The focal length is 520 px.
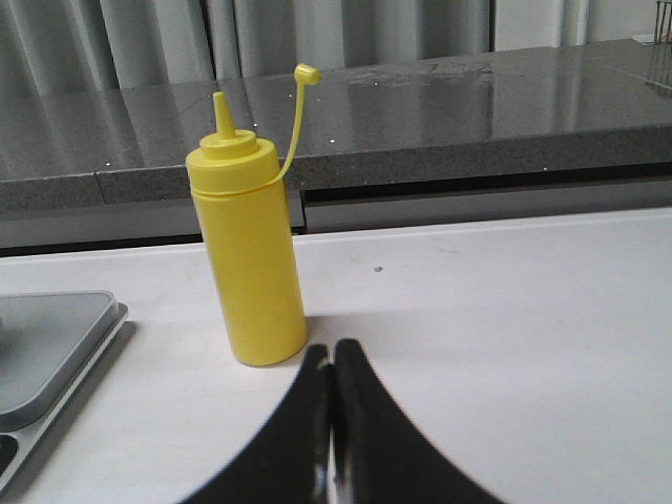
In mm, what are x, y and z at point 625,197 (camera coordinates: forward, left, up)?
(582, -327, 47)

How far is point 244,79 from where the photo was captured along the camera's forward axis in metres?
1.100

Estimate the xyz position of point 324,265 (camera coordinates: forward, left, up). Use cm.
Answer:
(54.1, 0.8, -2.6)

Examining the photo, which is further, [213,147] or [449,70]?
[449,70]

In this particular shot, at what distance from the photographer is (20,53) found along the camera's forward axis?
1170 millimetres

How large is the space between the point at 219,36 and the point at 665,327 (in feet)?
3.281

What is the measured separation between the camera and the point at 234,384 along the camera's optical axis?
15.40 inches

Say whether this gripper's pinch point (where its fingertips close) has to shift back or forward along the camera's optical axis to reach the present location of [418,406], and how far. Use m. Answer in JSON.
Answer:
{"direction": "forward", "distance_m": 0.238}

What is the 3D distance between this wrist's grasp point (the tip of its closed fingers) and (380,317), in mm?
338

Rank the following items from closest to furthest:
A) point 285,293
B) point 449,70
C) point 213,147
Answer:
point 213,147 < point 285,293 < point 449,70

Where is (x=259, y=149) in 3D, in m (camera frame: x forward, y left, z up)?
(0.351, 0.049, 0.061)

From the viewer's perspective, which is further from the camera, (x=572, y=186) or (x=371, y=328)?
(x=572, y=186)

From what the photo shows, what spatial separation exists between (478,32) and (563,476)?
0.988 meters

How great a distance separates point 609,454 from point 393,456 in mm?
295

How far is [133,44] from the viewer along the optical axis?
1.143m

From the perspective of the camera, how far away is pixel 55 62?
3.846ft

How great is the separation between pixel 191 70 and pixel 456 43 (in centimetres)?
57.9

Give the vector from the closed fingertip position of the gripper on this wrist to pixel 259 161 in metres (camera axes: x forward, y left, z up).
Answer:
(0.222, 0.051, 0.083)

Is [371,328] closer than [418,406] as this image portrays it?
No

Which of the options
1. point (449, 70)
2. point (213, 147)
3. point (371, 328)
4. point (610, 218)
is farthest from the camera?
point (449, 70)

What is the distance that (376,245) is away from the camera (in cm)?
57.0

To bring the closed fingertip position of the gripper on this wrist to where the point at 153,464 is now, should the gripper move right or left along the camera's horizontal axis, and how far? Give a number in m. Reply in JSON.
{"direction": "left", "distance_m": 0.117}

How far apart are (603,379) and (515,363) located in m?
0.057

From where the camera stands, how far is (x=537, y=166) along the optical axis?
1.808 ft

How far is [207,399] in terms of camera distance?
14.96 inches

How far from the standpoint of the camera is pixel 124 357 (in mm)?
433

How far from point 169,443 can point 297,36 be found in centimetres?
101.0
